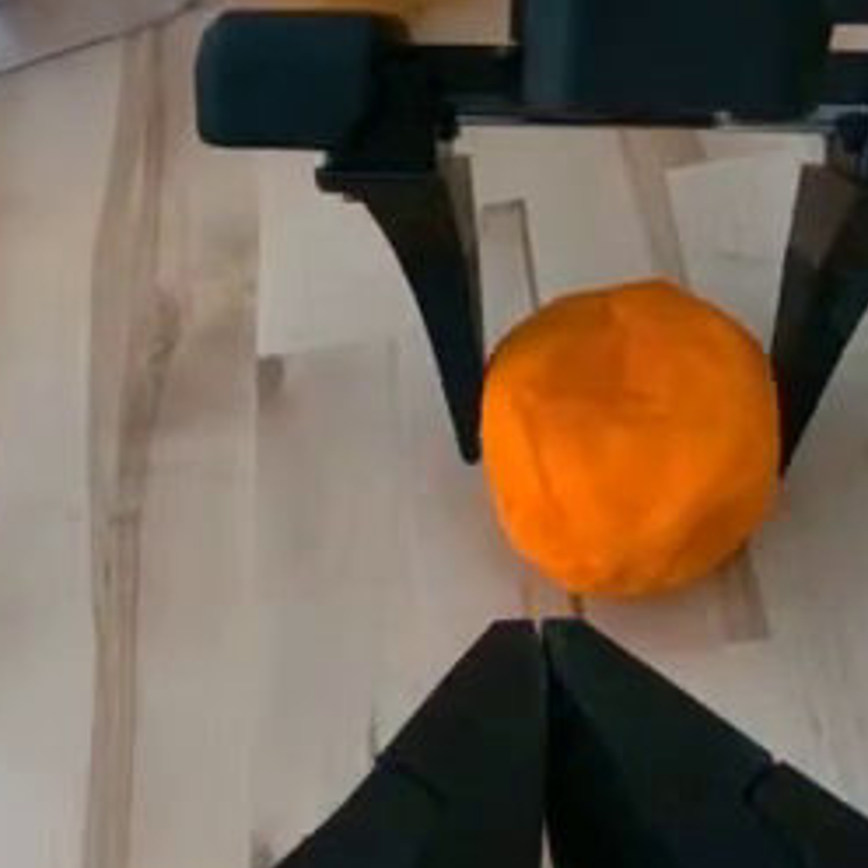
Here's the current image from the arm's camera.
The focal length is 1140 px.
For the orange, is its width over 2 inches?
yes
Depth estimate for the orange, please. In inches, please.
9.7 inches
